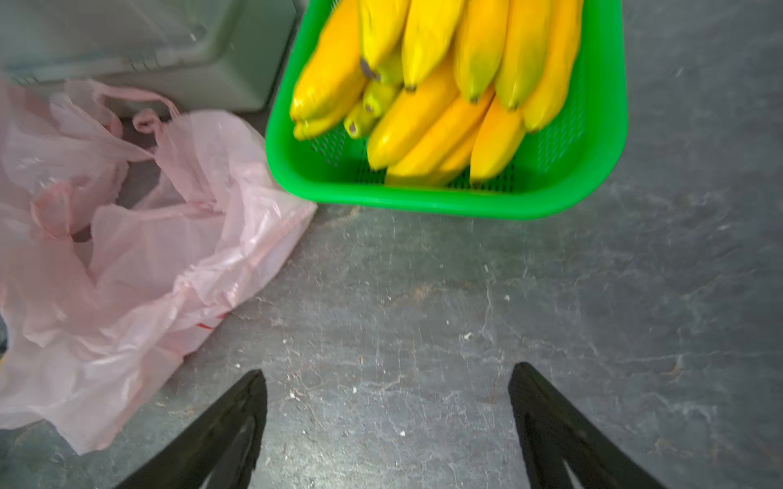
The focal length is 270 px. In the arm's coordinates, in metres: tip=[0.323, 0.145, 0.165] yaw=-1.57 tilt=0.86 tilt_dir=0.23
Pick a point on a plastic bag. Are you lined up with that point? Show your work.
Plastic bag: pixel (77, 347)
Spot straight below the gripper: (432, 366)
Gap right in the picture ≈ -0.253 m
Gap up in the picture ≈ 0.011 m
Picture right, in the arm's axes = (cos(yaw), sin(yaw)) = (cos(-1.57), sin(-1.57)) = (0.001, -1.000)
Picture up, in the arm's axes = (-sin(yaw), cos(yaw)) = (1.000, 0.001)
Move = gap right × picture right + gap up × picture up = -0.253 × (0.001, -1.000) + 0.011 × (1.000, 0.001) = (0.011, 0.253) m
Goal = tip + move = (0.323, 0.145) + (0.011, 0.253) = (0.334, 0.398) m
Length of the move = √(0.011² + 0.253²) = 0.253 m
Lined up (within 0.02 m)? 0.253 ≥ 0.02, so no
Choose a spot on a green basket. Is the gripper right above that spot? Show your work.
Green basket: pixel (596, 124)
Spot straight below the gripper: (432, 366)
Gap right in the picture ≈ 0.125 m
Gap up in the picture ≈ 0.144 m
Picture right, in the arm's axes = (cos(yaw), sin(yaw)) = (cos(-1.57), sin(-1.57)) = (0.001, -1.000)
Picture up, in the arm's axes = (-sin(yaw), cos(yaw)) = (1.000, 0.001)
Move = gap right × picture right + gap up × picture up = 0.125 × (0.001, -1.000) + 0.144 × (1.000, 0.001) = (0.144, -0.125) m
Goal = tip + move = (0.323, 0.145) + (0.144, -0.125) = (0.467, 0.020) m
Length of the move = √(0.144² + (-0.125)²) = 0.191 m
Lined up (within 0.02 m)? 0.191 ≥ 0.02, so no
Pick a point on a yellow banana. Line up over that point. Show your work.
Yellow banana: pixel (433, 16)
Spot straight below the gripper: (432, 366)
Gap right in the picture ≈ 0.025 m
Gap up in the picture ≈ 0.188 m
Picture right, in the arm's axes = (cos(yaw), sin(yaw)) = (cos(-1.57), sin(-1.57)) = (0.001, -1.000)
Picture up, in the arm's axes = (-sin(yaw), cos(yaw)) = (1.000, 0.001)
Move = gap right × picture right + gap up × picture up = 0.025 × (0.001, -1.000) + 0.188 × (1.000, 0.001) = (0.188, -0.025) m
Goal = tip + move = (0.323, 0.145) + (0.188, -0.025) = (0.511, 0.120) m
Length of the move = √(0.188² + (-0.025)²) = 0.190 m
Lined up before moving (within 0.02 m)? 0.190 ≥ 0.02, so no
